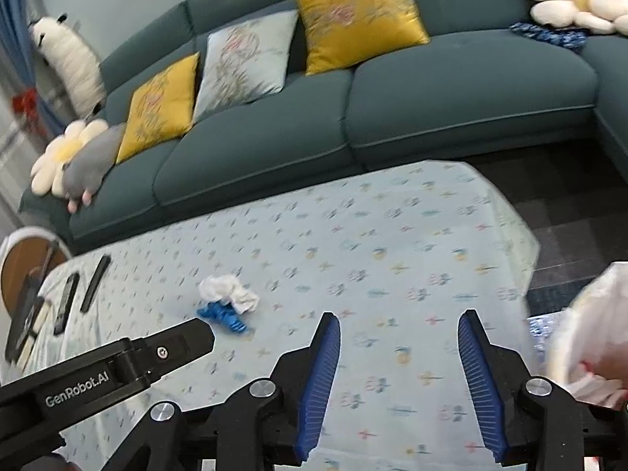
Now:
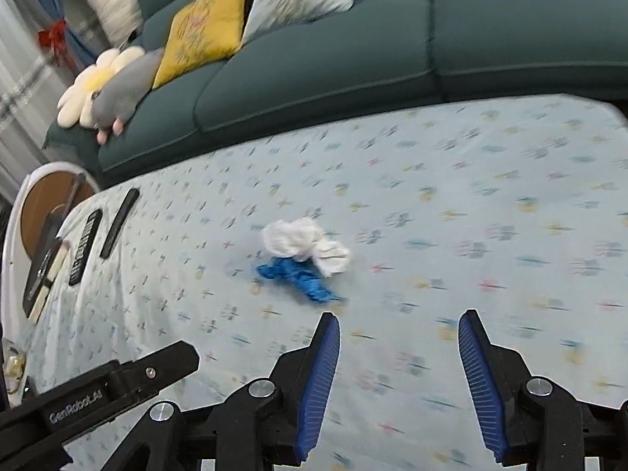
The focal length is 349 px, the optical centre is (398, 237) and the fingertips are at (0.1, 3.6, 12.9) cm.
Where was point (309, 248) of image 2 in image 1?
[229, 294]
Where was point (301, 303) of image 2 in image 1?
[227, 334]
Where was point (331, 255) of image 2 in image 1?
[245, 300]
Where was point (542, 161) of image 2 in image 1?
[399, 218]
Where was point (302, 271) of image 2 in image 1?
[226, 311]
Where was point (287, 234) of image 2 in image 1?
[213, 285]
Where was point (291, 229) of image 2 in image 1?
[216, 281]
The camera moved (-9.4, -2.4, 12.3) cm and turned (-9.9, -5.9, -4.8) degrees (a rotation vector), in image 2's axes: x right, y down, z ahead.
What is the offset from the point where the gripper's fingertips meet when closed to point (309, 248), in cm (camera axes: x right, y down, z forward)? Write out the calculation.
Same point in image 1: (229, 294)
Lens distortion: too large to triangulate
Estimated depth ~ 29.9 cm
Right of the camera ~ -7.8 cm
Down from the camera ~ 0.9 cm
Offset = (right, down, depth) - fingertips = (-7.8, 0.9, 29.9) - (0.1, 3.6, 12.9) = (-7.9, -2.7, 17.0) cm
Would the fingertips close on that exact spot? no
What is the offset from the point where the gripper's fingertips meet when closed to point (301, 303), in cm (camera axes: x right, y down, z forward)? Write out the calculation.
Same point in image 1: (227, 334)
Lens distortion: too large to triangulate
Estimated depth ~ 30.7 cm
Right of the camera ~ -8.8 cm
Down from the camera ~ 6.1 cm
Offset = (right, down, depth) - fingertips = (-8.8, 6.1, 30.7) - (0.1, 3.6, 12.9) = (-8.9, 2.5, 17.8) cm
Would the fingertips close on that exact spot? no
